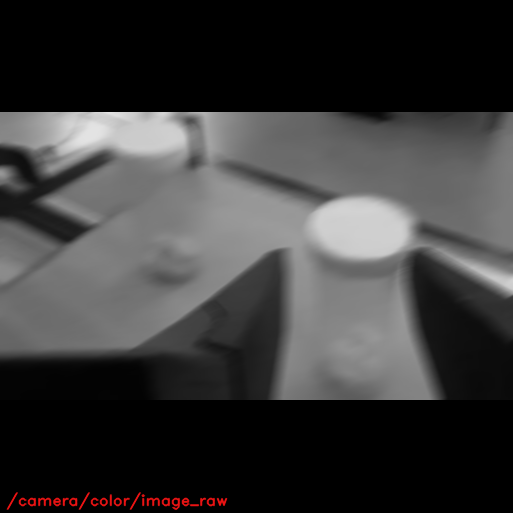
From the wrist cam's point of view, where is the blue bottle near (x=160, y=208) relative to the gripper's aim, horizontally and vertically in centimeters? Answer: left: 6.6 and up: 0.0
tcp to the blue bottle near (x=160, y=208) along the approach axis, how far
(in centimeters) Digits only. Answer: 3.9
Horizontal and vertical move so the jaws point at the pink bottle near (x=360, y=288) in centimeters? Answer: right: 0.1 and down: 0.1
